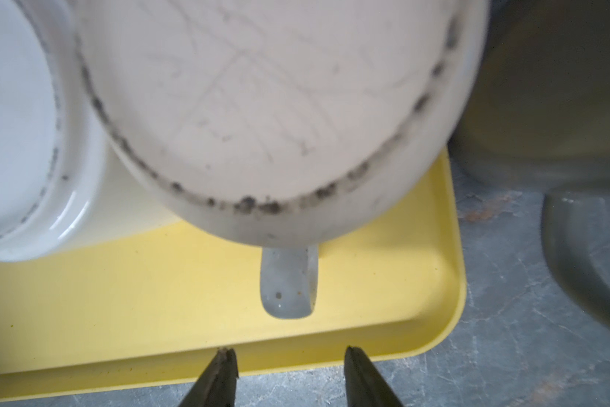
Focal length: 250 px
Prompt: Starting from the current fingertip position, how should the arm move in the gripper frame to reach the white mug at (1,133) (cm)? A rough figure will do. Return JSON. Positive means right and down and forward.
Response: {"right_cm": -7, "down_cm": -8, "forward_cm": 1}

